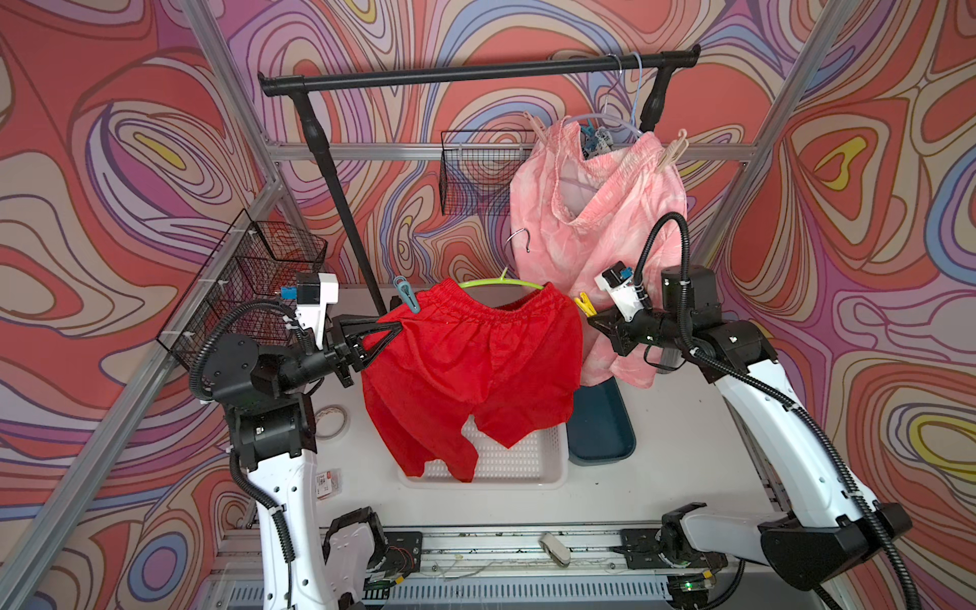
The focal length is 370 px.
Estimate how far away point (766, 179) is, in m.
0.911
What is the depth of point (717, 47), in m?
0.773
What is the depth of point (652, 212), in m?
0.563
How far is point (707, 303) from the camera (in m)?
0.514
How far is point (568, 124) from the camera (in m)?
0.698
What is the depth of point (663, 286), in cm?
53.4
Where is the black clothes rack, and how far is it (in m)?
(663, 62), 0.584 m
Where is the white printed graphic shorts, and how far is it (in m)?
(600, 142), 0.757 m
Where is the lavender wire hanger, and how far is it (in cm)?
(621, 58), 57.1 cm
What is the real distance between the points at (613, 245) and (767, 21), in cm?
59.2
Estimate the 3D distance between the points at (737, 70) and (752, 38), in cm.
5.7
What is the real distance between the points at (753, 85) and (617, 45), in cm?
32.1
